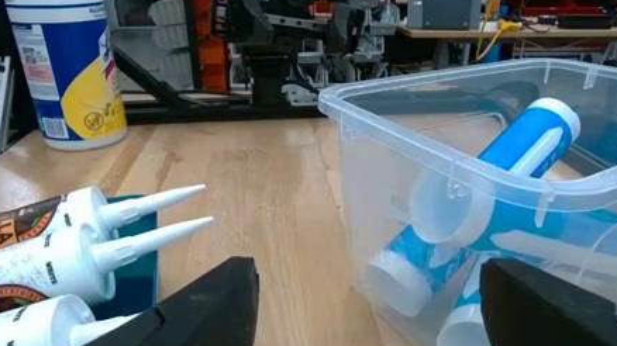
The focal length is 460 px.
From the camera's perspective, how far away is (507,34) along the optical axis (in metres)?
2.27

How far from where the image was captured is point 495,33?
7.347ft

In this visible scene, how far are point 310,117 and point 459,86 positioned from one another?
1.359ft

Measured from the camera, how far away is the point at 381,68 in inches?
94.75

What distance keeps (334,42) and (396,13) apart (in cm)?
198.4

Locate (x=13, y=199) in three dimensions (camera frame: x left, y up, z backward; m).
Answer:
(0.315, -0.028, -0.498)

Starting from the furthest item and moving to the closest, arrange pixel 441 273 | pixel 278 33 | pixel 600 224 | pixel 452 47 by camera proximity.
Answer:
pixel 452 47 → pixel 278 33 → pixel 441 273 → pixel 600 224

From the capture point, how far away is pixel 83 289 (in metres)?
0.26

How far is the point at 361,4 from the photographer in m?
2.26

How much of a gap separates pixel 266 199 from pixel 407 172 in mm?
264

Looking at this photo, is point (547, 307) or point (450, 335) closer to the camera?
point (547, 307)

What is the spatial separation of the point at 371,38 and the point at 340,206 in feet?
6.61

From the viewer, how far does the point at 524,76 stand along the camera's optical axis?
373mm

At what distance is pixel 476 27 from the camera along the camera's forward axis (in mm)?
2255

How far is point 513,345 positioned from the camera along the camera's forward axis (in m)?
0.09

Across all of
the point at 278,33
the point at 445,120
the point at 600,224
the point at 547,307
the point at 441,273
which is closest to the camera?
the point at 547,307

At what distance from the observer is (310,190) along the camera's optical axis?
0.51 m

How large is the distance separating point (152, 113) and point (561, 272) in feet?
2.07

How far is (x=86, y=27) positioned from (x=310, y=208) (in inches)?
14.22

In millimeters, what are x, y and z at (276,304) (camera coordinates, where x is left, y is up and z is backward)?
(23, -97, -335)

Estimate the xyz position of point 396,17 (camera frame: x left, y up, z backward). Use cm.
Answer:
(-45.2, 79.4, -235.1)

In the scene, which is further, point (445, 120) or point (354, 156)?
point (445, 120)
